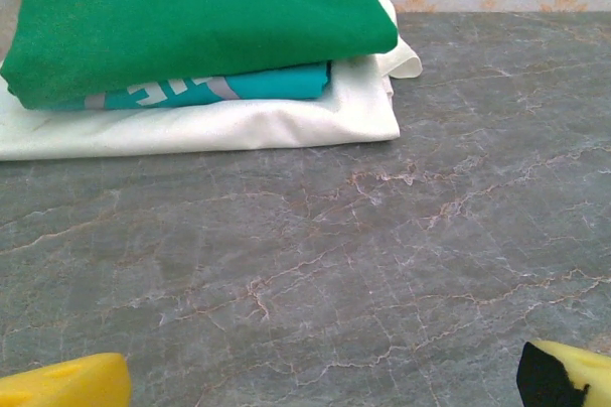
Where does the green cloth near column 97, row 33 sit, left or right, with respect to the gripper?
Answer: Looks like left.
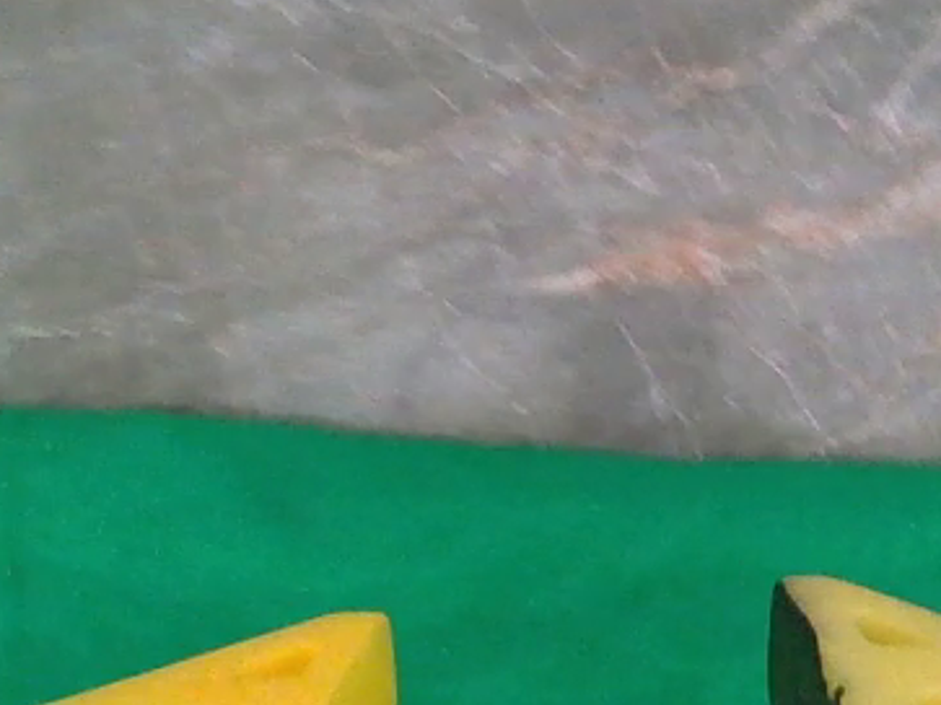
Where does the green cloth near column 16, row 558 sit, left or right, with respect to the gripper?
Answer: Looks like left.
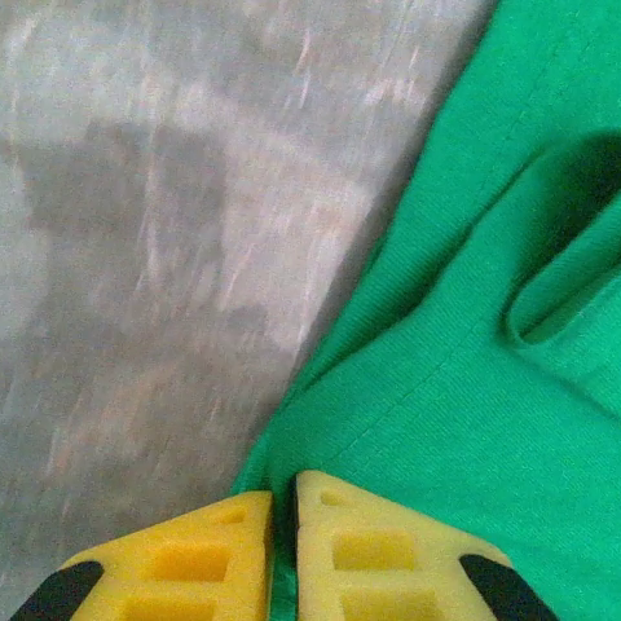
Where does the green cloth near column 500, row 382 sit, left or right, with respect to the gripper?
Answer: Looks like right.
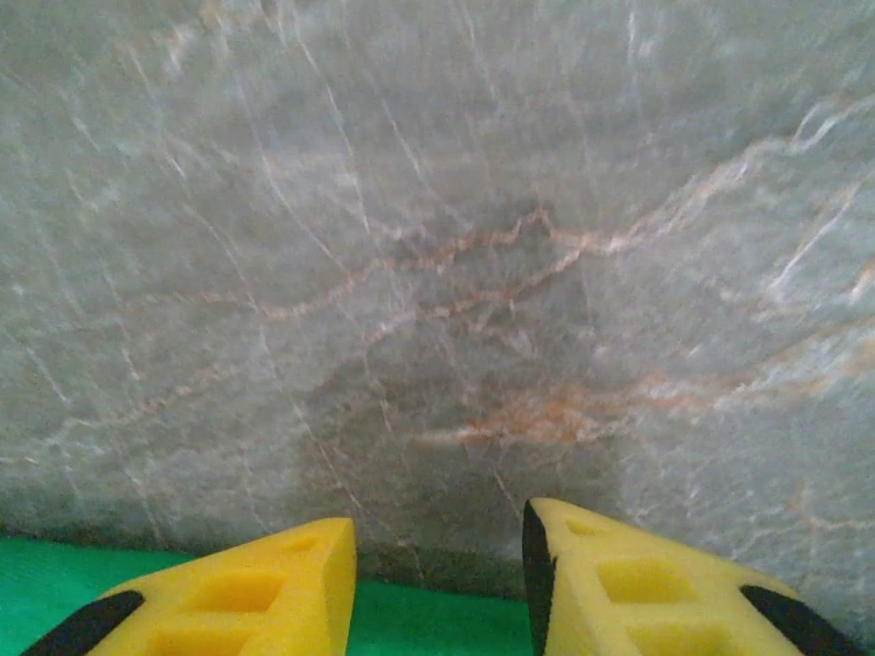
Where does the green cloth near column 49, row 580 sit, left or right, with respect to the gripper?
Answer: Looks like left.
